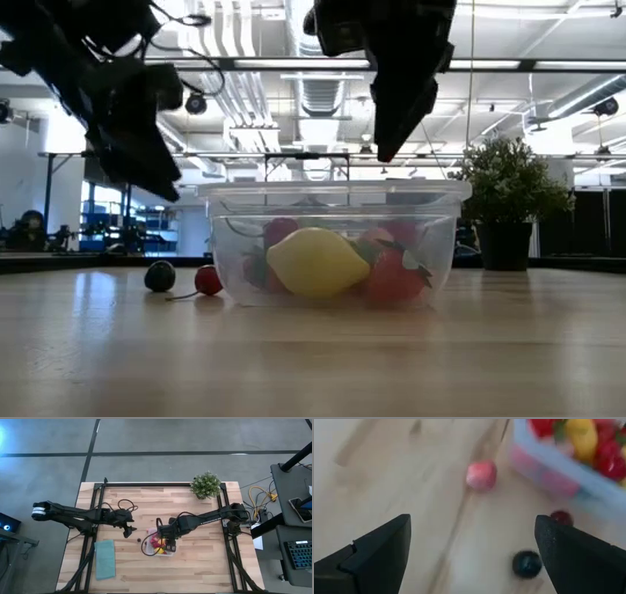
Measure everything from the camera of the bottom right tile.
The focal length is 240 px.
Query: Should the hand be moved left or right to match up with the pink berry seen at 481,475?
Result: Right
Query: Tell me the distance between the camera and the pink berry seen at 481,475. (Unit: centimetres)
Result: 20.7 cm
